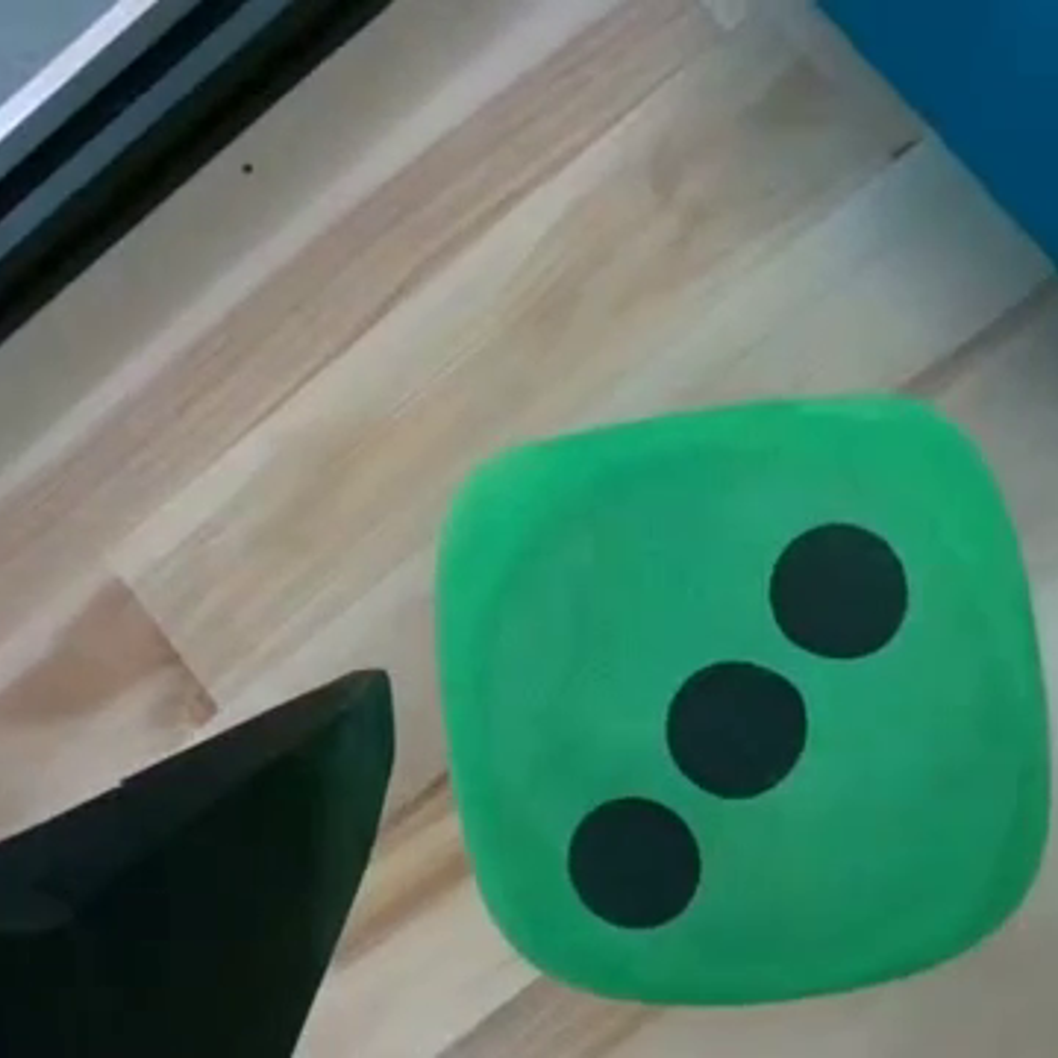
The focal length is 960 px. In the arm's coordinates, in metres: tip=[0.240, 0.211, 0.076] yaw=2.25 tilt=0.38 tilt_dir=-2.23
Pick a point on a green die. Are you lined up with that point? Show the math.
Green die: pixel (742, 648)
Where the gripper would land: (737, 690)
Error right in the picture ~ 0.001 m
Error up in the picture ~ 0.006 m
Picture right, in the arm's axes = (cos(yaw), sin(yaw)) = (cos(2.25), sin(2.25)) = (-0.628, 0.778)
Picture up, in the arm's axes = (-sin(yaw), cos(yaw)) = (-0.778, -0.628)
Move = error right * picture right + error up * picture up = 0.001 * (-0.628, 0.778) + 0.006 * (-0.778, -0.628) = (-0.005, -0.003) m
New position = tip + move = (0.240, 0.211) + (-0.005, -0.003) = (0.235, 0.208) m
Length of the move = sqrt((-0.005)**2 + (-0.003)**2) = 0.006 m
Lined up (within 0.02 m)? 0.006 < 0.02, so yes
